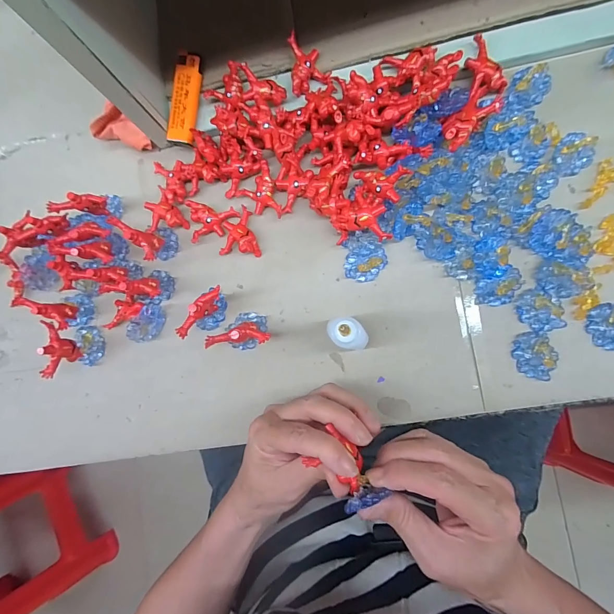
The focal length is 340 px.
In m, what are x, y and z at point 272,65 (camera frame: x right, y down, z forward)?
(-0.032, -0.220, 0.310)

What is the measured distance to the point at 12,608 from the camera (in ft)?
2.587

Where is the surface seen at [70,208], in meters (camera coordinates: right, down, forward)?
(-0.216, -0.090, 0.311)

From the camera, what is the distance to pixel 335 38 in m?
0.306

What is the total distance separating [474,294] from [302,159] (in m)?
0.195

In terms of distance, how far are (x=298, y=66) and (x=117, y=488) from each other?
1257 mm

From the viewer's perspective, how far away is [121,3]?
39.8 centimetres

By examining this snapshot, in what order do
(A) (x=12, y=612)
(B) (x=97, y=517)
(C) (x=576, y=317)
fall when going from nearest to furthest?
1. (C) (x=576, y=317)
2. (A) (x=12, y=612)
3. (B) (x=97, y=517)

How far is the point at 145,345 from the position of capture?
327mm

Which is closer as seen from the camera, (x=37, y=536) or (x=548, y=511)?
(x=548, y=511)

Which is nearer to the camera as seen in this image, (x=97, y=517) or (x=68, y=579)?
(x=68, y=579)

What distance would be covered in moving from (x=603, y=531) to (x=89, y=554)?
162.1 cm

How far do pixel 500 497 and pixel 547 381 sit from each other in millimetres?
125

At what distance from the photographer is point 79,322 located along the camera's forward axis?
0.331 metres

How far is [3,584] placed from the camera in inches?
40.96

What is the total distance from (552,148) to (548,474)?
921mm

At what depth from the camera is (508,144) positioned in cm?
29.1

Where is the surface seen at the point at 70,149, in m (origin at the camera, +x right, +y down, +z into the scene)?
(-0.251, -0.167, 0.361)

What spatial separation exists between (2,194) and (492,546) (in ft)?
1.752

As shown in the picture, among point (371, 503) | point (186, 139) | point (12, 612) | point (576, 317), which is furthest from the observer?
point (12, 612)

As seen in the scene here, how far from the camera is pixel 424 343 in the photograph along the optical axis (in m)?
0.292

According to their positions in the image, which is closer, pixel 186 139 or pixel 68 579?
pixel 186 139

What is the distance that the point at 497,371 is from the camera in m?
0.280
